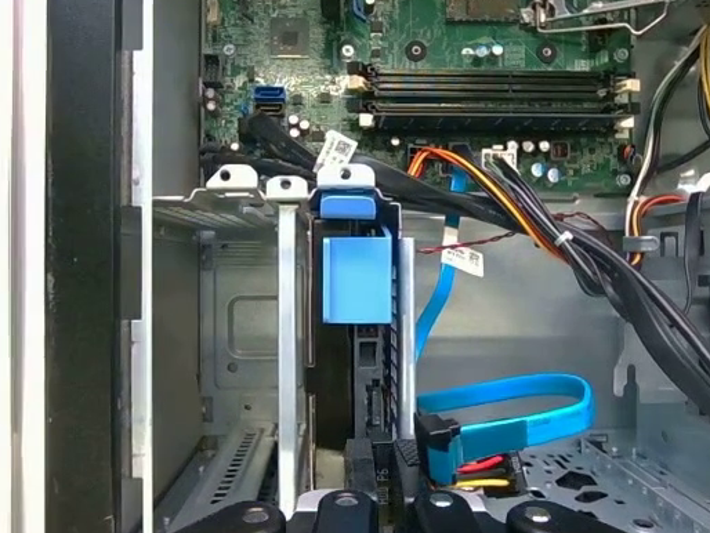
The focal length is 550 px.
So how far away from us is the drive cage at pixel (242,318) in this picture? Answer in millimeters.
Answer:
318 mm
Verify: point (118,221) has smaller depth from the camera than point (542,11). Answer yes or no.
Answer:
Yes
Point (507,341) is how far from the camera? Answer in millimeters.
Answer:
328 mm
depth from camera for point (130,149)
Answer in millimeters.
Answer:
151 mm
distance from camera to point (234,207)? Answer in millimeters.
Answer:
203 mm
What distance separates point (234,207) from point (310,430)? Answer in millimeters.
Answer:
85 mm
